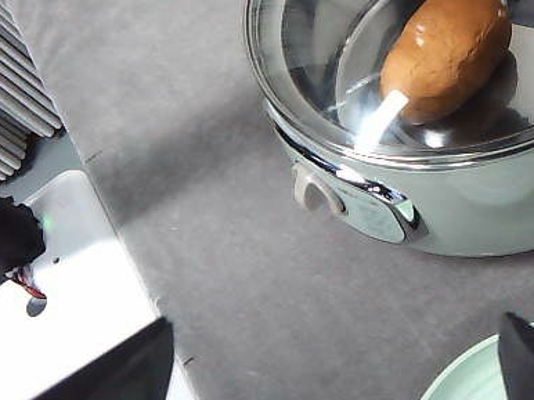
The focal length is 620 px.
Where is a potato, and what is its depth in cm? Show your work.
Position in the image: (451, 46)
Opposite edges: (404, 93), (497, 0)
Size in the image = √((497 − 404)² + (93 − 0)²) = 132 px
True size ≈ 7.8 cm
Distance = focal length × true size ÷ size in the image = 620 × 7.8 ÷ 132 = 36.6 cm
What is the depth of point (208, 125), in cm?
52.8
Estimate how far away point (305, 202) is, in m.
0.359
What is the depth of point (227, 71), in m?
0.549
